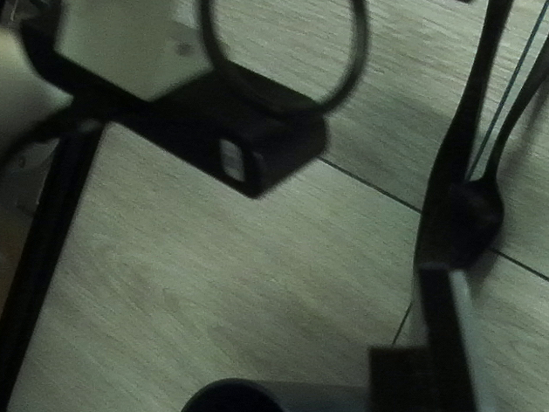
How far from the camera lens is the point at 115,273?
722 millimetres

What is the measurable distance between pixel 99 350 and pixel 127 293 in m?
0.054

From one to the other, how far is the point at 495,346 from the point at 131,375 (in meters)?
0.299

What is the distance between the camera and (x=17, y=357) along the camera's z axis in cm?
78.4

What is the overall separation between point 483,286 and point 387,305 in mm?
66

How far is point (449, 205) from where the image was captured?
535 millimetres

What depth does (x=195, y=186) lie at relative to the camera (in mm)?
678

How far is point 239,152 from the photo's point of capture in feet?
1.228

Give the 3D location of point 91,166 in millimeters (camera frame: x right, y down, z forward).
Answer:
(-141, -29, 752)

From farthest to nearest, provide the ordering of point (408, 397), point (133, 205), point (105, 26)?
point (133, 205), point (105, 26), point (408, 397)

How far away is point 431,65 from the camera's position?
56.5 cm

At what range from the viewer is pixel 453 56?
1.824 feet

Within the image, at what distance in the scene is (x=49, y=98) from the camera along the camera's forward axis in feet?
2.510

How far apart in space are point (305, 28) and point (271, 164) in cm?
27.4

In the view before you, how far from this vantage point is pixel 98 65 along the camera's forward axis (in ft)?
1.314

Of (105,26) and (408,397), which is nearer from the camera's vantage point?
(408,397)

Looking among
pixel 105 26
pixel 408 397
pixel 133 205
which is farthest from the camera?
pixel 133 205

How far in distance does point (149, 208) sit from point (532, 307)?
1.020 ft

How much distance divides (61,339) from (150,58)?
0.427 metres

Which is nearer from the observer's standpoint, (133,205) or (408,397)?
(408,397)

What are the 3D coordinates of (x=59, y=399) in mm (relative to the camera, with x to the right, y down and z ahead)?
(-170, 154, 752)

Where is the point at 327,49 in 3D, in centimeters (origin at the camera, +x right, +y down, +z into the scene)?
(3.5, -9.9, 61.6)
